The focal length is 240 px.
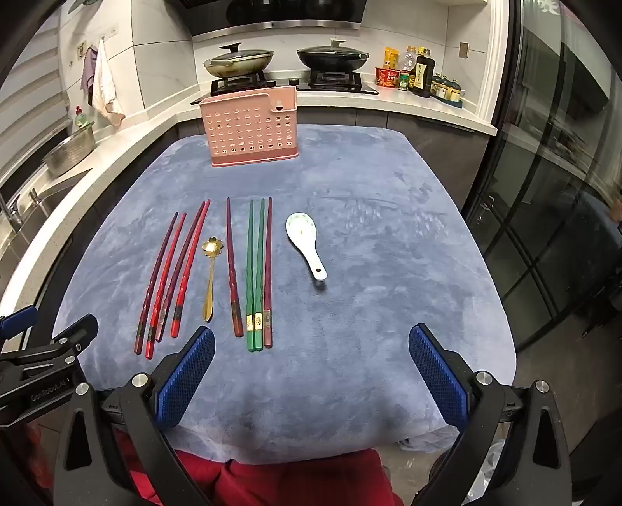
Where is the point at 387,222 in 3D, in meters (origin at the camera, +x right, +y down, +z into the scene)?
(0.108, -0.056, 0.337)

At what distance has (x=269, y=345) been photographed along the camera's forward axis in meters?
0.22

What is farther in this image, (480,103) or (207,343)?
(480,103)

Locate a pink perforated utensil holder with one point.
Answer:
(250,130)

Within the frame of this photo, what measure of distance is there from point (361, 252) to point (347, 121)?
2.238 ft

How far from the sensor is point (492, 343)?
212 millimetres

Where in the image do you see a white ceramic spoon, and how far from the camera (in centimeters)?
(306, 243), 29.9 centimeters

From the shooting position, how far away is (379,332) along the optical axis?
0.23 metres

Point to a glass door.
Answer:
(563, 194)

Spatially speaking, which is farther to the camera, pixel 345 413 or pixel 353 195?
pixel 353 195

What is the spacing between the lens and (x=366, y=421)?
17.5cm

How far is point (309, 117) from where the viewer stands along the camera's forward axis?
75.1cm

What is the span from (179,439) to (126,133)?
3.113 ft

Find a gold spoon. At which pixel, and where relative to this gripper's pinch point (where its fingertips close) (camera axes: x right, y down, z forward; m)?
(210, 272), offset (-0.129, -0.023, 0.152)

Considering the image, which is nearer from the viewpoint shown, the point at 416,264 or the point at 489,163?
the point at 416,264

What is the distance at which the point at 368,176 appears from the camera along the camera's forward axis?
41.9 cm

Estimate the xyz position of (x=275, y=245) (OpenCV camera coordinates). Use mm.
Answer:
(-48, -22, 310)

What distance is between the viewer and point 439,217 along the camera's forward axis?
35.0cm

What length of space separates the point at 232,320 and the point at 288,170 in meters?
0.30

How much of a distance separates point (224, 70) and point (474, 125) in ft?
3.46

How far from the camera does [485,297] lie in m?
0.25
